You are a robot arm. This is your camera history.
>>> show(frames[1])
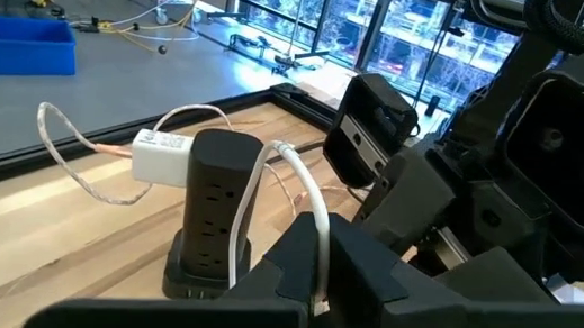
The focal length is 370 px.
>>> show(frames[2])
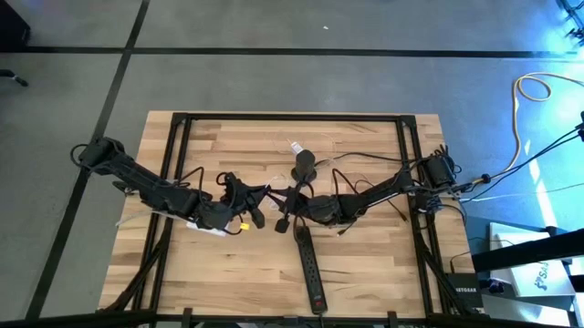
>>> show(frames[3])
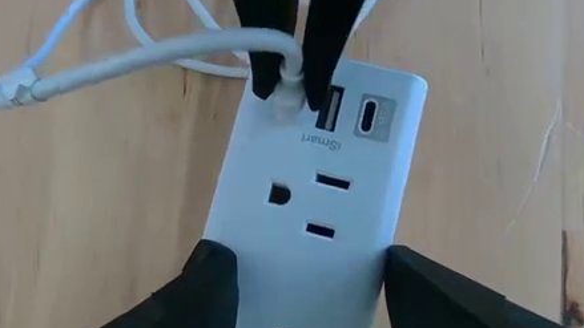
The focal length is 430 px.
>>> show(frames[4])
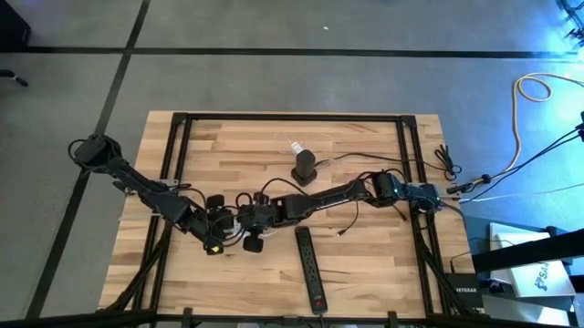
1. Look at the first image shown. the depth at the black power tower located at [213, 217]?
~30.3 centimetres
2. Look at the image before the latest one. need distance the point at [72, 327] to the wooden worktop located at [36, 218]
~3.8 centimetres
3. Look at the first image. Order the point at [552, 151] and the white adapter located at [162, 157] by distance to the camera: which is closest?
the point at [552, 151]
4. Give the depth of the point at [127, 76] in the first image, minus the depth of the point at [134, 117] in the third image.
249.1 centimetres
